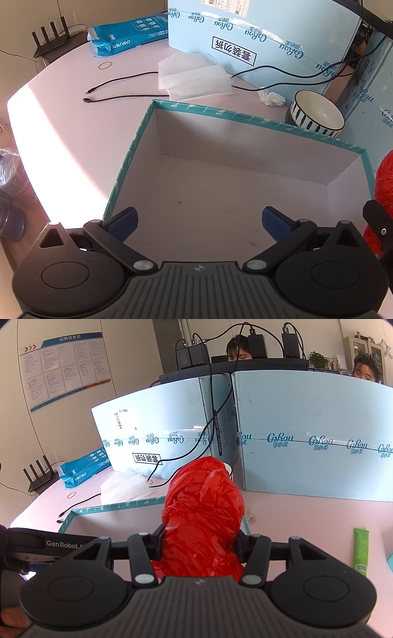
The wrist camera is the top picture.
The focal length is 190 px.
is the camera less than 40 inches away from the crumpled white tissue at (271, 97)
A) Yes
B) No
A) Yes
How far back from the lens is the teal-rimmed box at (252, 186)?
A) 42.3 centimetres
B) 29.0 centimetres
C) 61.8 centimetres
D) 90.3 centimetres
B) 29.0 centimetres
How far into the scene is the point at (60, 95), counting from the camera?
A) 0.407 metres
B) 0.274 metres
A) 0.407 metres
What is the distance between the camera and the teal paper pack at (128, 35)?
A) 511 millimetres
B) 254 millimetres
A) 511 millimetres
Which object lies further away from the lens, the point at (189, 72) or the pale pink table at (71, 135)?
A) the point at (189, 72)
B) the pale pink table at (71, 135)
A) the point at (189, 72)
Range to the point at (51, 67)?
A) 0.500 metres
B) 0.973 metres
A) 0.500 metres
